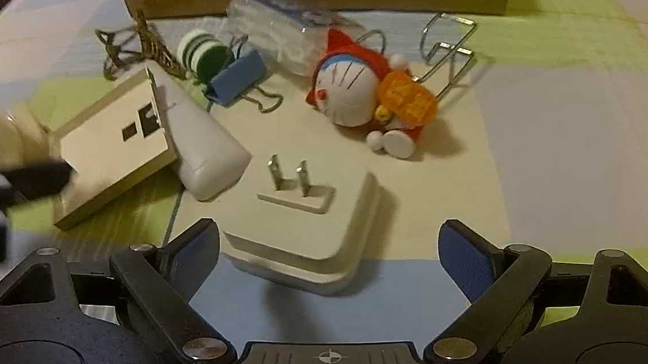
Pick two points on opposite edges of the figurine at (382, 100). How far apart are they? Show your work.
Real size ≈ 6.6 cm
Edge pixels: (314, 74), (431, 119)
Size in the image = √((431 - 314)² + (119 - 74)²) = 125 px
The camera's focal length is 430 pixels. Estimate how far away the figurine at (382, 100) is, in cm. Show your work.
Distance from the camera = focal length · real size / size in the image = 430 · 6.6 / 125 = 22.7 cm
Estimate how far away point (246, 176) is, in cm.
19.4
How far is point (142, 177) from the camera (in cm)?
21.5
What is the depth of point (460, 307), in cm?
16.6
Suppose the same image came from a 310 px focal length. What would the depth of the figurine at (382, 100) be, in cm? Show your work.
Distance from the camera = focal length · real size / size in the image = 310 · 6.6 / 125 = 16.4 cm
